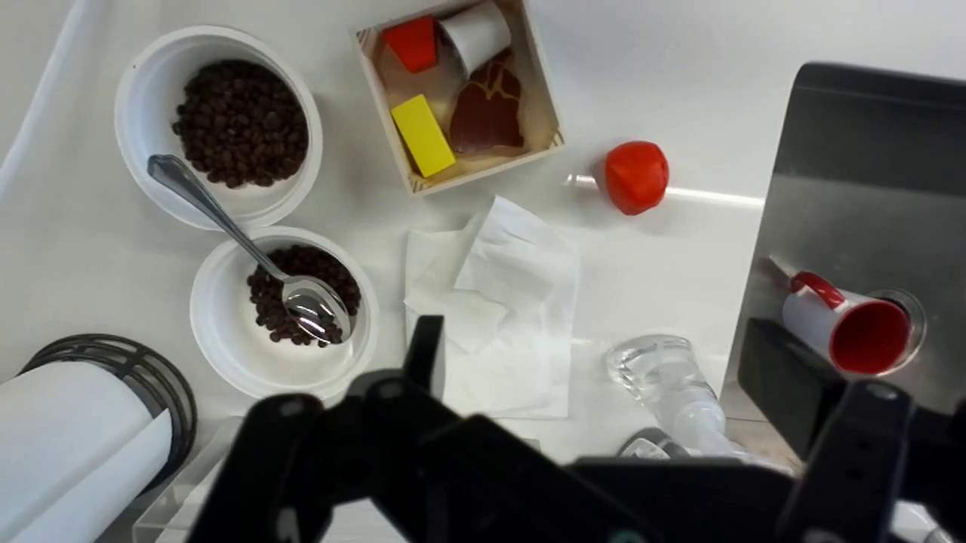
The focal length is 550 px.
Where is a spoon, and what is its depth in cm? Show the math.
Location: (240, 236)
Opposite edges: (166, 154), (345, 339)
Span in pixels = √((345 − 166)² + (339 − 154)²) = 257 px
Physical span ≈ 20.6 cm
Depth = focal length × physical span / span in pixels = 550 × 20.6 / 257 = 44.1 cm
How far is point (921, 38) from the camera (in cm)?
46.5
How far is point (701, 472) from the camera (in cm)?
9.4
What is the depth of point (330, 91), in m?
0.47
